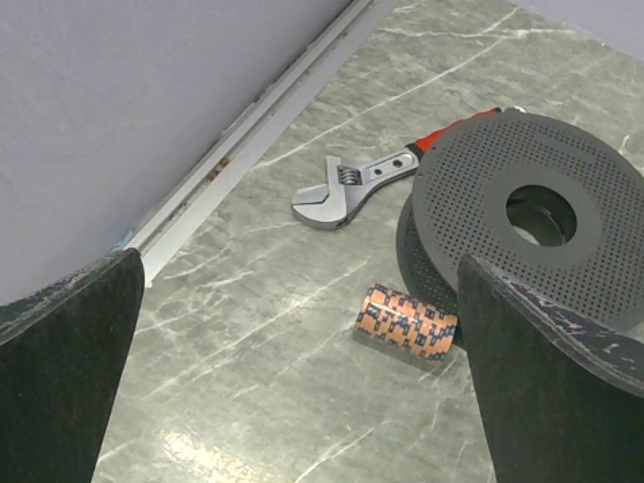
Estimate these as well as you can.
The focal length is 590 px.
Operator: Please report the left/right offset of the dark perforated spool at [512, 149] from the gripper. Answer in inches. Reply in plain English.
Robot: The lateral move that lines the hand up with the dark perforated spool at [512, 149] is 6.2 in right.
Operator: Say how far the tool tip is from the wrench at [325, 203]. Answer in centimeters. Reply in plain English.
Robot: From the fingertips, the distance to the wrench at [325, 203] comes to 34.2 cm.
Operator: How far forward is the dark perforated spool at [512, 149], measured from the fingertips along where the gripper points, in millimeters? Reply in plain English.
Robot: The forward distance from the fingertips along the gripper's axis to the dark perforated spool at [512, 149] is 249 mm.
